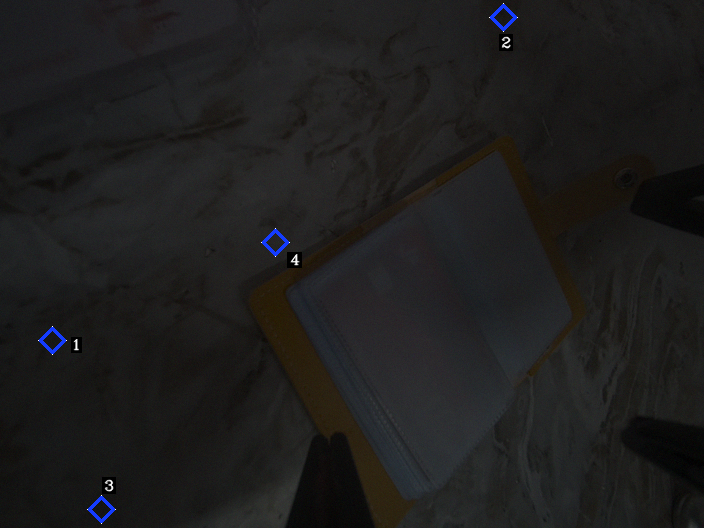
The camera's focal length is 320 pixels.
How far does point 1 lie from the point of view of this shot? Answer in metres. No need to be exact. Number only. 0.10
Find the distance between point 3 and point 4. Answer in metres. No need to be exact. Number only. 0.10
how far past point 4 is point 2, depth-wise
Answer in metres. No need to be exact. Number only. 0.07
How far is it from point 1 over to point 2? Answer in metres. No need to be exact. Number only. 0.27
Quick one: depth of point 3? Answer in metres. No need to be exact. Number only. 0.10
